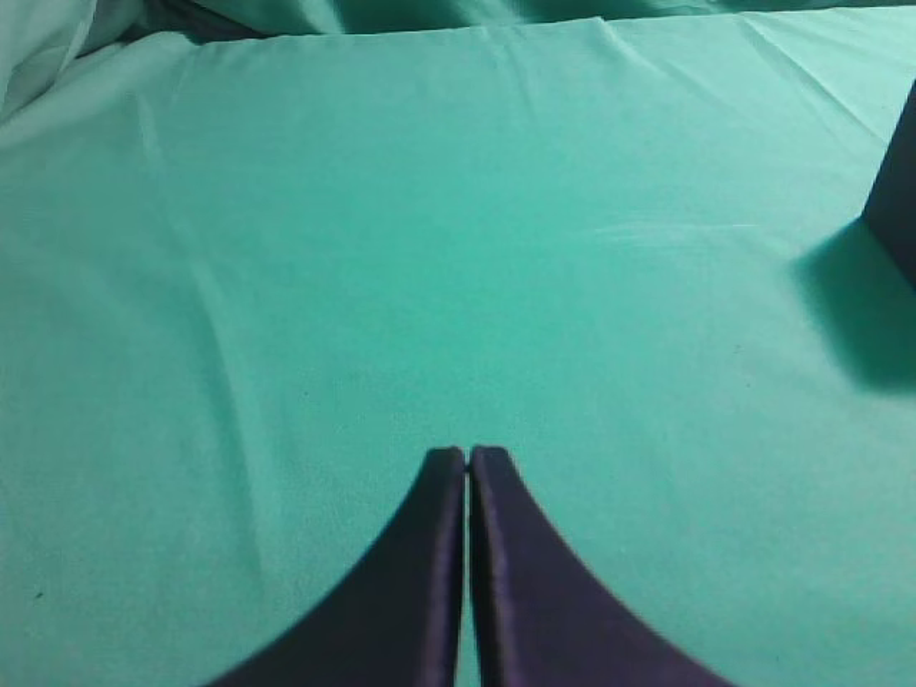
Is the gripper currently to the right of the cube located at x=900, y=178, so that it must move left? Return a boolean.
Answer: false
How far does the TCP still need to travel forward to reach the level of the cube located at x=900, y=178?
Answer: Approximately 9.8 in.
